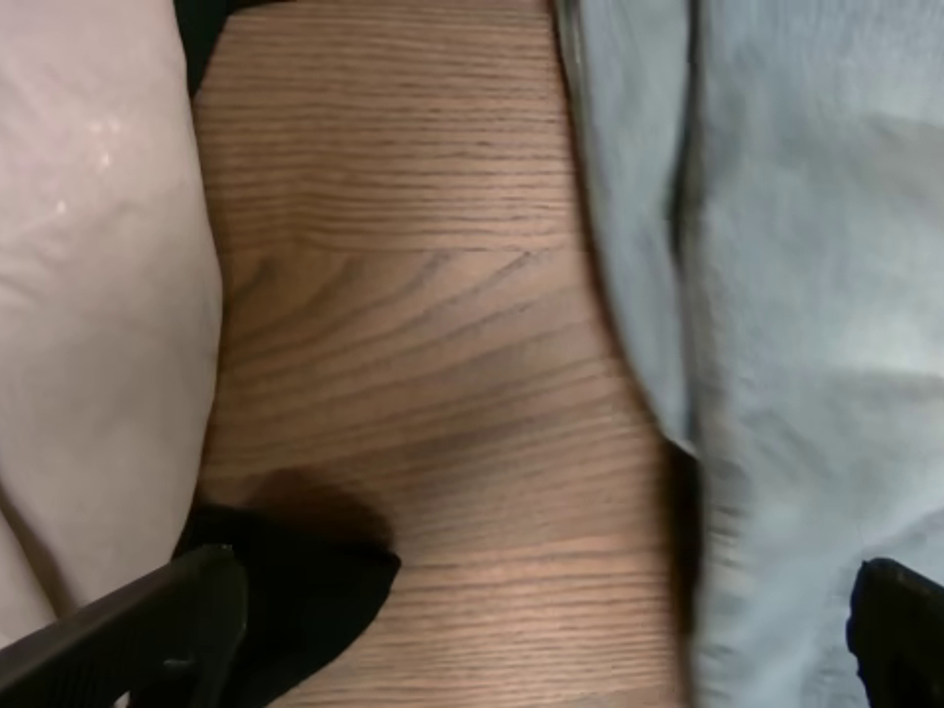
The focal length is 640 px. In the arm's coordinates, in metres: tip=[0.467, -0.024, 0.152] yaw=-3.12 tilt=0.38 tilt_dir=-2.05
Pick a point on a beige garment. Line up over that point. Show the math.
Beige garment: pixel (69, 278)
Going straight down, the gripper lands at: (471, 392)
Error right in the picture ≈ -0.124 m
Error up in the picture ≈ 0.044 m
Picture right, in the arm's axes = (cos(yaw), sin(yaw)) = (cos(-3.12), sin(-3.12)) = (-1.000, -0.022)
Picture up, in the arm's axes = (-sin(yaw), cos(yaw)) = (0.022, -1.000)
Move = error right × picture right + error up × picture up = -0.124 × (-1.000, -0.022) + 0.044 × (0.022, -1.000) = (0.125, -0.041) m
Goal = tip + move = (0.467, -0.024) + (0.125, -0.041) = (0.592, -0.065) m
Distance to move = √(0.125² + (-0.041)²) = 0.132 m
Lined up already (within 0.02 m)? 0.132 ≥ 0.02, so no
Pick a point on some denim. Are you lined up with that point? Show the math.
Denim: pixel (891, 288)
Going straight down, the gripper lands at: (471, 392)
Error right in the picture ≈ 0.177 m
Error up in the picture ≈ 0.042 m
Picture right, in the arm's axes = (cos(yaw), sin(yaw)) = (cos(-3.12), sin(-3.12)) = (-1.000, -0.022)
Picture up, in the arm's axes = (-sin(yaw), cos(yaw)) = (0.022, -1.000)
Move = error right × picture right + error up × picture up = 0.177 × (-1.000, -0.022) + 0.042 × (0.022, -1.000) = (-0.176, -0.046) m
Goal = tip + move = (0.467, -0.024) + (-0.176, -0.046) = (0.291, -0.070) m
Distance to move = √((-0.176)² + (-0.046)²) = 0.182 m
Lined up (within 0.02 m)? 0.182 ≥ 0.02, so no
